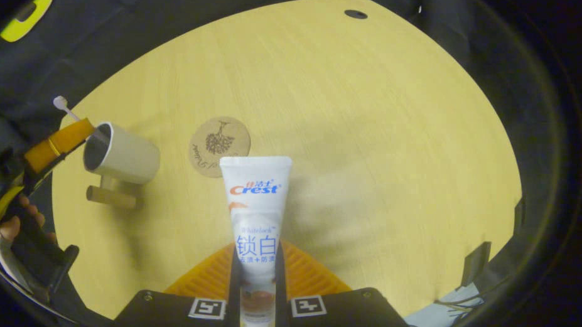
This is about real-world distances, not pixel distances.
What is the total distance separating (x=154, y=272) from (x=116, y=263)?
10.3cm

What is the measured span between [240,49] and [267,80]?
4.97 inches

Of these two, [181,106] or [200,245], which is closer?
[200,245]

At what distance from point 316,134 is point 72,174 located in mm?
567

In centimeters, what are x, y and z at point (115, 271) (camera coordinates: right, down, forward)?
(-31.3, 22.7, 22.5)

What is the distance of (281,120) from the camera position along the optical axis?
0.286m

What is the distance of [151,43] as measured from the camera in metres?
0.426

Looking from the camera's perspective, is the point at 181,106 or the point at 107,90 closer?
the point at 181,106

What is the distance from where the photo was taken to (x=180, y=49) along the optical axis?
15.16 inches

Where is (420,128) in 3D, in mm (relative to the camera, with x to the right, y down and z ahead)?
(194, -61, 260)

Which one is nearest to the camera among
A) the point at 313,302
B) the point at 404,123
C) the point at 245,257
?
the point at 313,302

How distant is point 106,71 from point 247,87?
0.593m

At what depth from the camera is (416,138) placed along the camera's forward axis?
25.7 centimetres

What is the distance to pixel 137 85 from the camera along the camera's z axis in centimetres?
35.9

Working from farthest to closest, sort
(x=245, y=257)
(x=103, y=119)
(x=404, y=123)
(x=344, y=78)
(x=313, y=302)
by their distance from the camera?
1. (x=103, y=119)
2. (x=344, y=78)
3. (x=404, y=123)
4. (x=245, y=257)
5. (x=313, y=302)

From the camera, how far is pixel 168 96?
332mm

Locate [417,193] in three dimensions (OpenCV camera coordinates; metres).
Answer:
(0.170, 0.040, 0.235)

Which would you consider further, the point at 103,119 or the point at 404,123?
the point at 103,119

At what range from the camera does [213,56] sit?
1.163ft

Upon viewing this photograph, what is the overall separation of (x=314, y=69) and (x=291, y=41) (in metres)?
0.105

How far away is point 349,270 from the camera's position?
0.217 meters

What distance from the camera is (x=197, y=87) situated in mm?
329

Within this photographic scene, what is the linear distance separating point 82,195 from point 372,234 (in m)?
0.553
